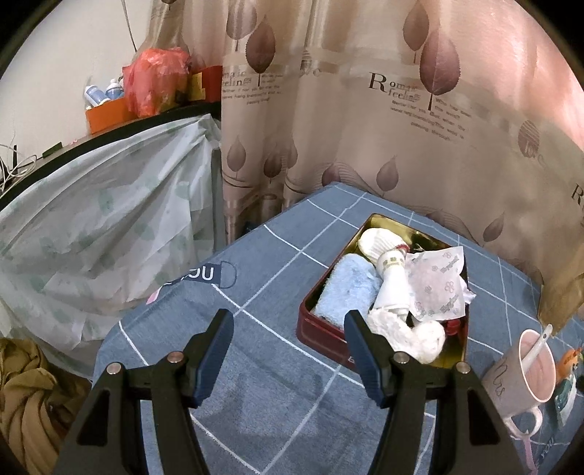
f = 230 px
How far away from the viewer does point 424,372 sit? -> About 2.4 in from the camera.
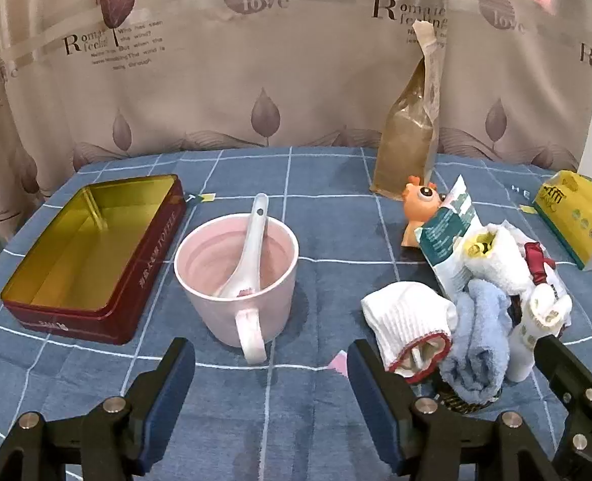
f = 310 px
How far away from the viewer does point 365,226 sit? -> About 14.5 in from the camera.
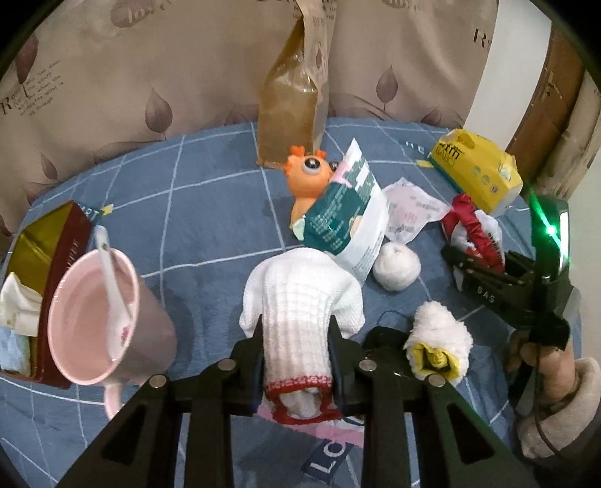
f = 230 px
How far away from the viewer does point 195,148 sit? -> About 12.3 in from the camera.
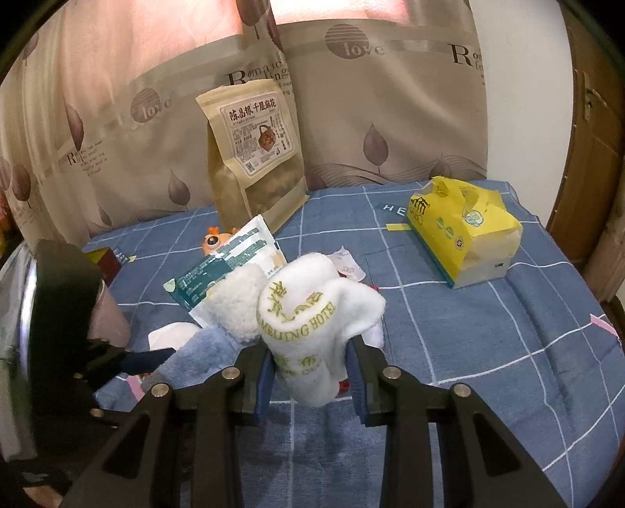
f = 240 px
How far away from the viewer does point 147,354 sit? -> About 5.9 in from the camera.
